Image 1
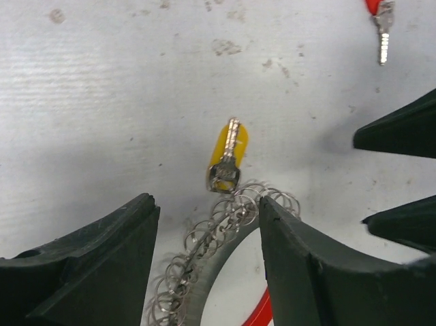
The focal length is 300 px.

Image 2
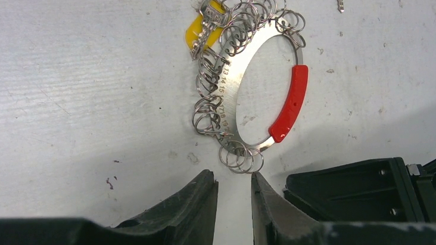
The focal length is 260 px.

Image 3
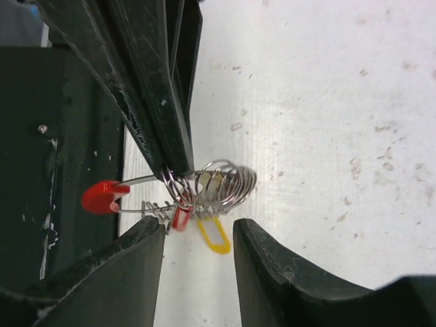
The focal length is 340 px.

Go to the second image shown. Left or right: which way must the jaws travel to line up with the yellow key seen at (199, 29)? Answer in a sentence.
Pretty sure it's left.

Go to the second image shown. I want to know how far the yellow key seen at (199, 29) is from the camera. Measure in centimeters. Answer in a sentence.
I'd estimate 20cm.

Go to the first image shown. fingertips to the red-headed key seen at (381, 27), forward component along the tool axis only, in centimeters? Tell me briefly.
About 18cm along the axis.

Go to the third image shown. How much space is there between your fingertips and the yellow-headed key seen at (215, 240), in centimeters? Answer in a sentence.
It measures 17cm.

